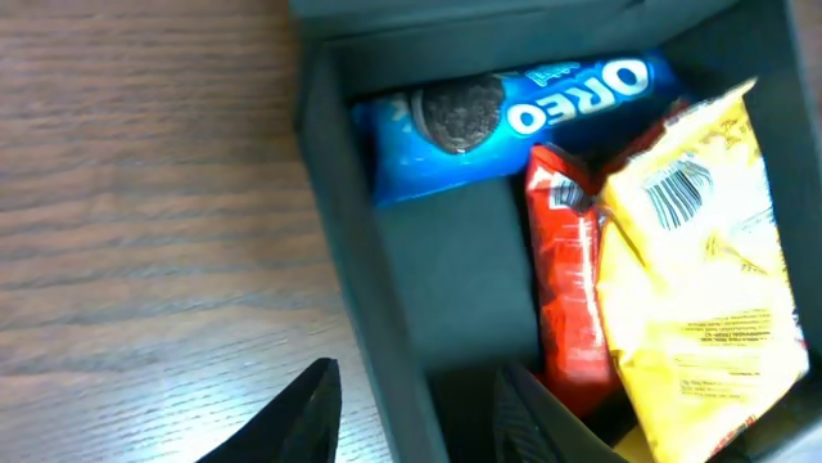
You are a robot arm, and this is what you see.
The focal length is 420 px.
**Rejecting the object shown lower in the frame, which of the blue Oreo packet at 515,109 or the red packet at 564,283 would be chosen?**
the blue Oreo packet

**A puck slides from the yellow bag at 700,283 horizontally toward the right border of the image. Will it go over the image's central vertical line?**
no

